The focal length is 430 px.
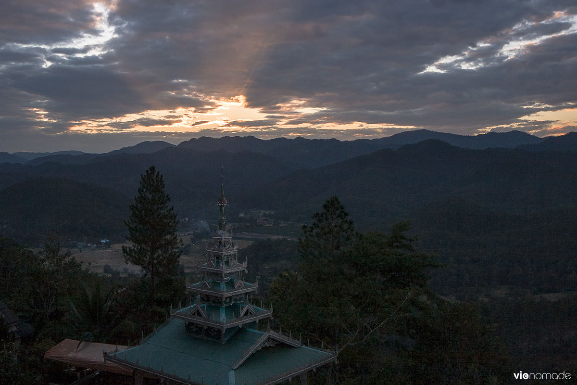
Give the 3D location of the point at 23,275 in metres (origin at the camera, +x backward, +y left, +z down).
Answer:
(-31.98, 19.67, 6.15)

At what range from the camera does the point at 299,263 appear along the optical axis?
27.7 metres

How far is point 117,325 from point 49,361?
4992 millimetres

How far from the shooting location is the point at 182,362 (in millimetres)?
14008

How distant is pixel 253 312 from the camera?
1512 centimetres

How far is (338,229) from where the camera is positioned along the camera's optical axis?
1059 inches

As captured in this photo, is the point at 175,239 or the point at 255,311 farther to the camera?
the point at 175,239

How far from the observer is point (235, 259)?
50.7 feet

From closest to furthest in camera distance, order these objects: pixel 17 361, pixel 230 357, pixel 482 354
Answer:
pixel 230 357 < pixel 17 361 < pixel 482 354

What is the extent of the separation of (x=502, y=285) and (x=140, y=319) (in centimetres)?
7041

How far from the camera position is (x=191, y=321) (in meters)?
14.9

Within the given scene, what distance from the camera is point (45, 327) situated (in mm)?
23891

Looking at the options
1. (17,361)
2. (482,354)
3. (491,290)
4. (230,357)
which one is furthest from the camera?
(491,290)

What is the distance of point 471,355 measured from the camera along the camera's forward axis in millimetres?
20500

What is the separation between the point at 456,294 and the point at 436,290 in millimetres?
3241

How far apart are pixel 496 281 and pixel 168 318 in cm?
7480

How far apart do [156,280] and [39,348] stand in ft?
29.5

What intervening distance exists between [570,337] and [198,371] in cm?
4760

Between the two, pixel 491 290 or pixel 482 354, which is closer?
pixel 482 354

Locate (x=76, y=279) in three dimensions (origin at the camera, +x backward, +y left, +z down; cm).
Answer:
(-3191, 1567, 642)

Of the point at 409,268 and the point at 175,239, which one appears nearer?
the point at 409,268

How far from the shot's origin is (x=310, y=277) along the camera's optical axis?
2447cm

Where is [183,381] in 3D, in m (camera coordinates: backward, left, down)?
(-13.20, 3.20, 5.79)
